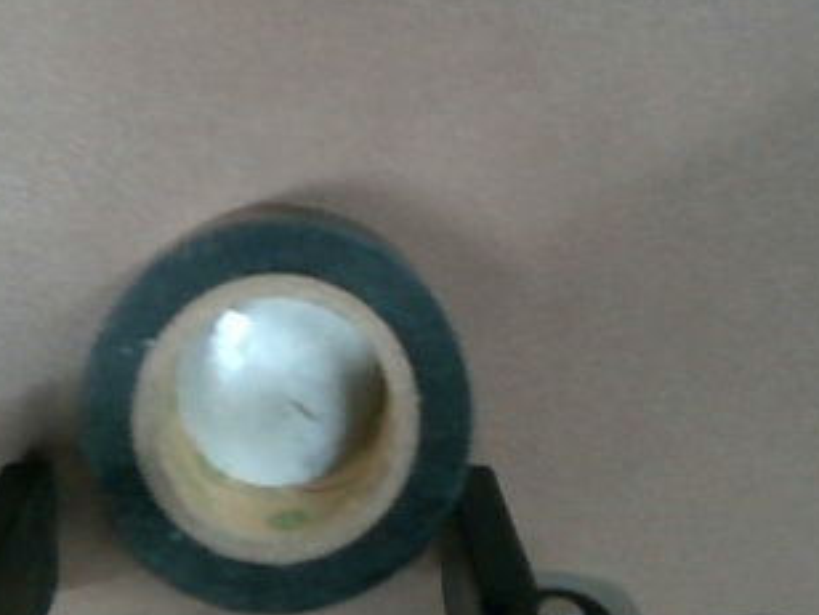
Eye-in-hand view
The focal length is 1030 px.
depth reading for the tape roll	146 mm
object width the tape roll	49 mm
